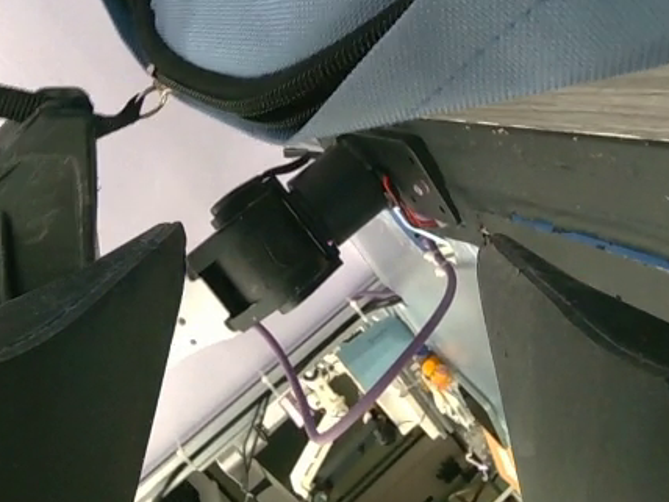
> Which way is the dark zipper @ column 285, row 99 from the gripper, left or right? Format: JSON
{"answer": "left"}
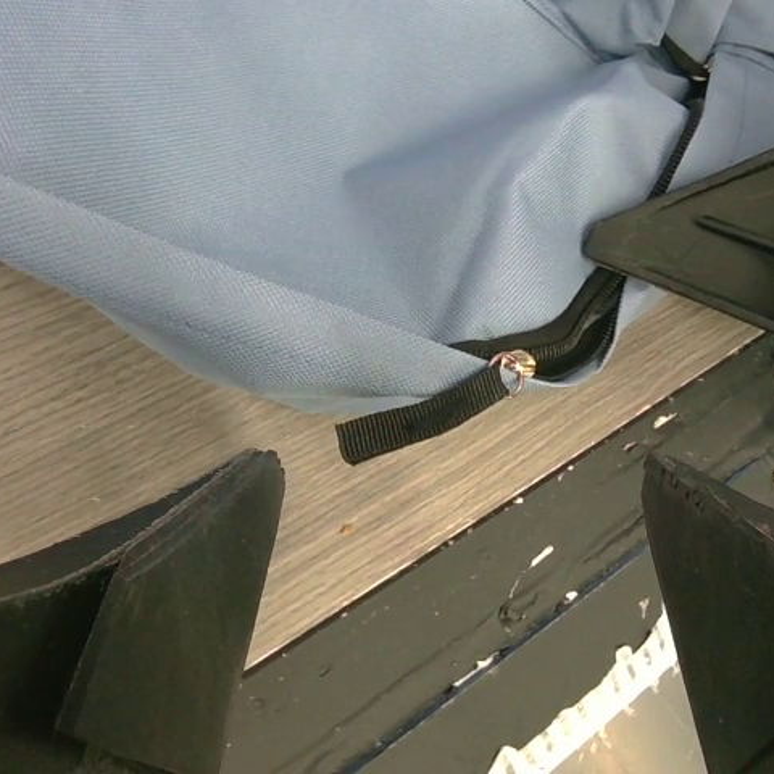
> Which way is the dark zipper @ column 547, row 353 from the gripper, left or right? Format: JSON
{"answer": "right"}
